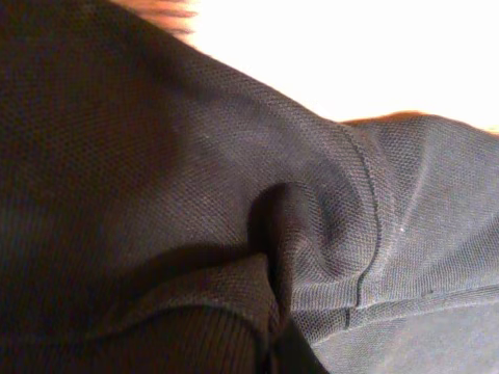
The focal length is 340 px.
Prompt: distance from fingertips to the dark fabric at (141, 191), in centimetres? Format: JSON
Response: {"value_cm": 4.4}

